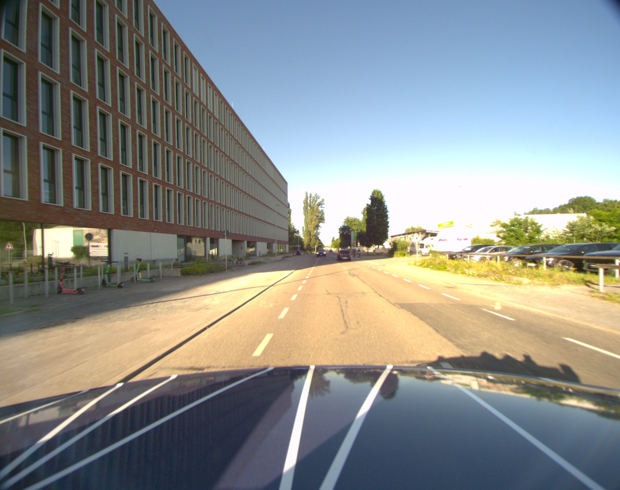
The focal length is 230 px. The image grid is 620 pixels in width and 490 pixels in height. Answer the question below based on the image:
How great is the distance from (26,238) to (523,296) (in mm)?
27754

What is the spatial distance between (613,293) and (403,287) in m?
6.73

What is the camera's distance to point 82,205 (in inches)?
524

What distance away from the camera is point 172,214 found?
20.0 metres

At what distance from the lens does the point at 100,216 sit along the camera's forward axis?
14.0 meters

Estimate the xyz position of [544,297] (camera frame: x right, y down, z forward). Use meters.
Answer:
(8.06, 1.82, 7.76)

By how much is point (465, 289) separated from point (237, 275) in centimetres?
1323

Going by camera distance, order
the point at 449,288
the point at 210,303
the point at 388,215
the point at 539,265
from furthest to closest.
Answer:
the point at 388,215
the point at 539,265
the point at 449,288
the point at 210,303

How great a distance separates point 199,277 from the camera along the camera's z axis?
14.2 metres

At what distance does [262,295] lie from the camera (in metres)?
9.36

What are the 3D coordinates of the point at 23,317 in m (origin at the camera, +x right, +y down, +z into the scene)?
(-7.37, 1.87, 5.95)

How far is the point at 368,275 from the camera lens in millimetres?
16422

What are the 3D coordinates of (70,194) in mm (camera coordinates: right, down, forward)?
(-12777, -2670, 12481)

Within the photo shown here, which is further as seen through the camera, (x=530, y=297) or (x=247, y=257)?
(x=247, y=257)

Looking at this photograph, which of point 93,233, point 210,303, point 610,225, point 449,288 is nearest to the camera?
point 210,303

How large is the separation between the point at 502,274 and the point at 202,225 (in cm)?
2483

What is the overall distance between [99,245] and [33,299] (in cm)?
770

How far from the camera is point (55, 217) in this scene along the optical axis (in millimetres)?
11761

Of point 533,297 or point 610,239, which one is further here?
point 610,239

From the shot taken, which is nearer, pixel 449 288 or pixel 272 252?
pixel 449 288

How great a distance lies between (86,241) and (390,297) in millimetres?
18868

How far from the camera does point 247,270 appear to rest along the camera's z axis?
19.8 m

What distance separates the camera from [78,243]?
599 inches
